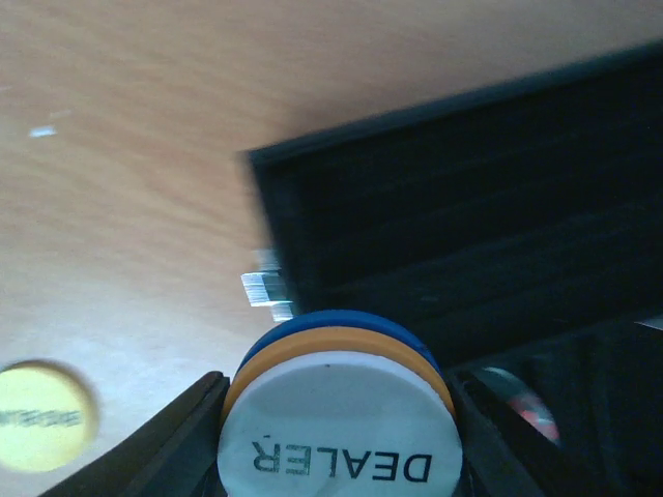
depth of the point at x=233, y=54
Answer in inches. Leave out the unit.

6.0

depth of the point at x=478, y=317
Answer in inches. Leave out the unit.

6.6

depth of the point at x=345, y=99
Answer in inches. Leave out the unit.

6.2

depth of the point at x=352, y=421
Answer in inches. Leave out the unit.

2.9

depth of the point at x=596, y=50
Answer in inches. Leave out the unit.

6.3

depth of the point at x=167, y=353
Answer in inches. Leave out the unit.

6.7

Tell me the distance from the viewpoint to the point at x=476, y=421. Answer in inches. Leave out the unit.

2.9

How far do you reckon the point at x=233, y=54 is from the point at x=345, y=99 (inches)? Leave out the unit.

1.8

